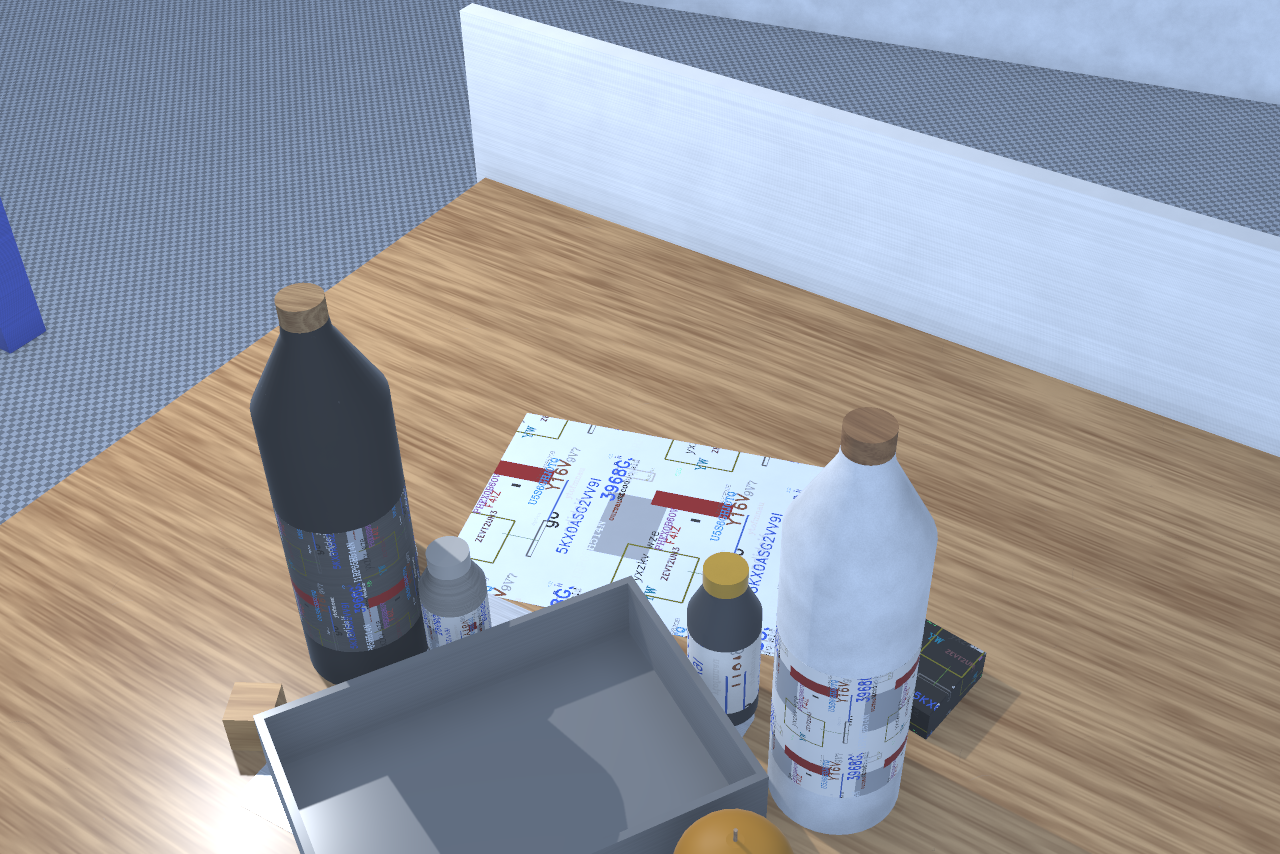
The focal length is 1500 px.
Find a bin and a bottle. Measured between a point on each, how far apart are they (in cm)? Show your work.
Bin: pixel (516, 743), depth: about 102.8 cm
Bottle: pixel (338, 493), depth: about 95.0 cm
Gap across the image: about 20.4 cm
Depth gap = 102.8 - 95.0 = 7.8 cm
Total distance = sqrt(gap across the image^2 + depth gap^2) = sqrt(20.4^2 + 7.8^2) = 21.8 cm
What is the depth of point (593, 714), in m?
1.046
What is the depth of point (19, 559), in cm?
117.8
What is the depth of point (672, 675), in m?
1.040
